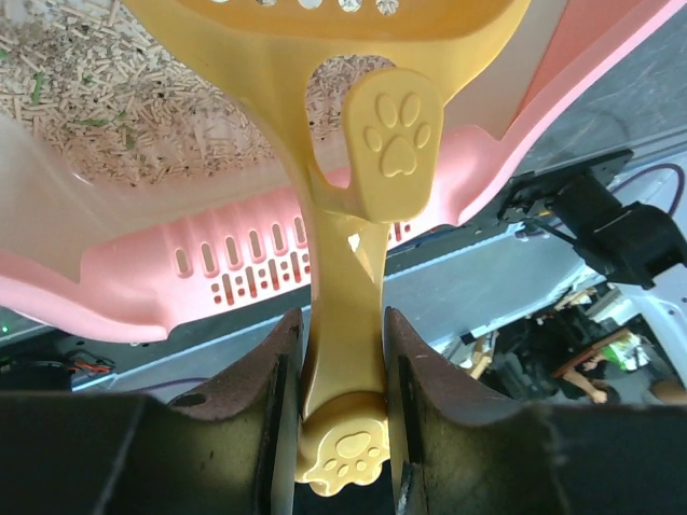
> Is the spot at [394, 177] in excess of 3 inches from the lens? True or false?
true
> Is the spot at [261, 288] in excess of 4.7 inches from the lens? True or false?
true
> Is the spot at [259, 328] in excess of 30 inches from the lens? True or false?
false
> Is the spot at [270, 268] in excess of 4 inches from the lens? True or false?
true
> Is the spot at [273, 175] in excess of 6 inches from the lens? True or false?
true
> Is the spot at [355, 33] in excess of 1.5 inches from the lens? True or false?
true
